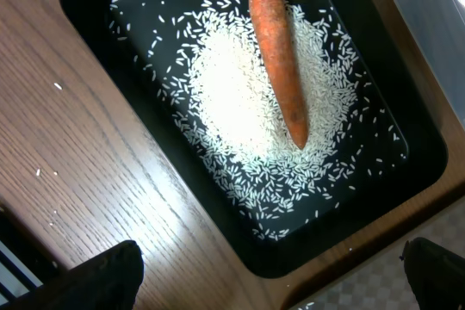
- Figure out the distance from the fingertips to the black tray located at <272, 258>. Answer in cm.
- 16.5 centimeters.
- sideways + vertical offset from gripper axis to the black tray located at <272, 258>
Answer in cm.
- Right by 0.1 centimeters / down by 12.1 centimeters.
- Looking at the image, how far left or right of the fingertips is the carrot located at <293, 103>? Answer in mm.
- Right by 18 millimeters.
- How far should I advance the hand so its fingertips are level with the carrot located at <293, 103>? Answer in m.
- 0.150 meters.
